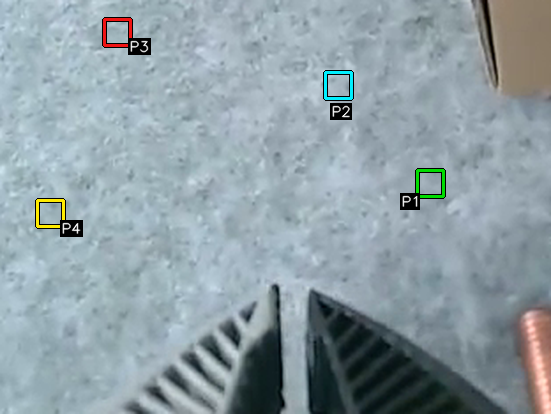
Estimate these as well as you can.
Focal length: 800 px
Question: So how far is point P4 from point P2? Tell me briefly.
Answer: Taking depth into account, point P4 and point P2 are 8.4 centimeters apart.

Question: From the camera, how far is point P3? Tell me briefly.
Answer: Point P3 sits 23.8 centimeters from the camera.

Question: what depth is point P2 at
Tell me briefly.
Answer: Measured from the camera, point P2 is 20.4 centimeters away.

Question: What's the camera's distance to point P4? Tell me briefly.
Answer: In camera coordinates, point P4 has a depth of 22.1 centimeters.

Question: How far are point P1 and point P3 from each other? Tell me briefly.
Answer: The estimated distance from point P3 to point P1 is 10.8 centimeters.

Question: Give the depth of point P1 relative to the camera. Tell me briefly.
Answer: The range from the camera to point P1 is 18.4 centimeters.

